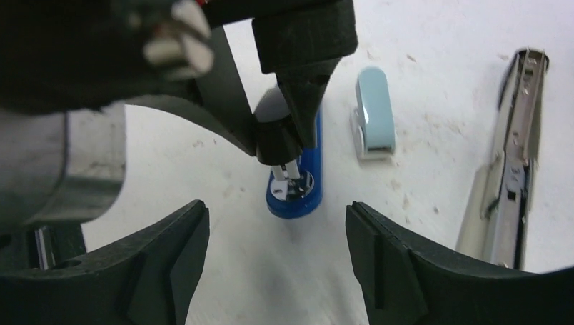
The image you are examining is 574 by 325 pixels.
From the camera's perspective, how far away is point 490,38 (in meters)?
0.343

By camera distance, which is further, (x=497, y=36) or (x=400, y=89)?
(x=497, y=36)

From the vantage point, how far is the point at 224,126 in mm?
140

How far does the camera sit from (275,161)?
171 mm

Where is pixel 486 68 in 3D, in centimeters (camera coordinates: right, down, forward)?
(20.2, -9.5, 31.2)

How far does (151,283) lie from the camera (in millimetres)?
86

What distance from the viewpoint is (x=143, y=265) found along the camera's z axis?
0.264ft

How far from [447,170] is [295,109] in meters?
0.168

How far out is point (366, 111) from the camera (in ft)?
0.765

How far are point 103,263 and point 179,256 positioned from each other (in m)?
0.041

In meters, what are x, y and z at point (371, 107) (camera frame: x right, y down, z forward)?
(0.063, -0.041, 0.233)

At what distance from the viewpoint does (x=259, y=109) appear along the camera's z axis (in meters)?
0.179

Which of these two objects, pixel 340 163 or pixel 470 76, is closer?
pixel 340 163

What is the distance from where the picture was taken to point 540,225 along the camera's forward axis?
20.8 centimetres

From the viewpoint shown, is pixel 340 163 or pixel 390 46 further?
pixel 390 46

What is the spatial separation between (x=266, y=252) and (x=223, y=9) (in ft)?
0.559

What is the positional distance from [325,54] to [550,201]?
23.5 centimetres

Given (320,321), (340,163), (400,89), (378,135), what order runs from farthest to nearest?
(400,89) > (340,163) > (378,135) > (320,321)

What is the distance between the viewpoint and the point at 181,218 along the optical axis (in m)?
0.112

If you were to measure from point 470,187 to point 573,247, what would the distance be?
67 mm

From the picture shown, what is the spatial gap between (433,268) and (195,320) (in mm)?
166

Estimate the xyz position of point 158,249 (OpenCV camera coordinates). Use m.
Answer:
(-0.038, 0.026, 0.090)

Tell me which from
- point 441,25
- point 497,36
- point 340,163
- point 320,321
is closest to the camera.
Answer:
point 320,321
